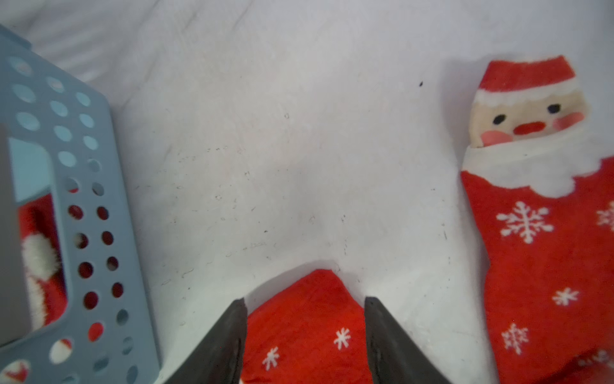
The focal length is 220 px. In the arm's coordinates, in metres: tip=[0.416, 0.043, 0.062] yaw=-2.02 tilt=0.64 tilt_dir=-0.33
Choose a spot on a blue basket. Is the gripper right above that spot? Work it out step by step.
Blue basket: at (54, 114)
Spot straight below the gripper: (309, 286)
Gap right in the image ≈ -0.138 m
Gap up in the image ≈ 0.090 m
Image right, in the arm's axes = (cos(yaw), sin(yaw)) = (cos(-2.02), sin(-2.02)) = (-0.434, -0.901)
Image up, in the arm's axes = (-sin(yaw), cos(yaw)) = (0.901, -0.434)
Move = gap right × image right + gap up × image up = -0.138 × (-0.434, -0.901) + 0.090 × (0.901, -0.434) = (0.141, 0.085) m
New position = tip + move = (0.416, 0.043) + (0.141, 0.085) = (0.557, 0.128) m
Length of the move = √(0.141² + 0.085²) = 0.165 m
Lined up (within 0.02 m)? 0.165 ≥ 0.02, so no
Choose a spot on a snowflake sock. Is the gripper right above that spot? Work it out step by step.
Snowflake sock: at (538, 179)
Spot straight below the gripper: (309, 286)
Gap right in the image ≈ 0.142 m
Gap up in the image ≈ 0.062 m
Image right, in the arm's axes = (cos(yaw), sin(yaw)) = (cos(-2.02), sin(-2.02)) = (-0.434, -0.901)
Image up, in the arm's axes = (-sin(yaw), cos(yaw)) = (0.901, -0.434)
Move = gap right × image right + gap up × image up = 0.142 × (-0.434, -0.901) + 0.062 × (0.901, -0.434) = (-0.006, -0.155) m
New position = tip + move = (0.416, 0.043) + (-0.006, -0.155) = (0.410, -0.112) m
Length of the move = √((-0.006)² + (-0.155)²) = 0.155 m
Lined up (within 0.02 m)? 0.155 ≥ 0.02, so no
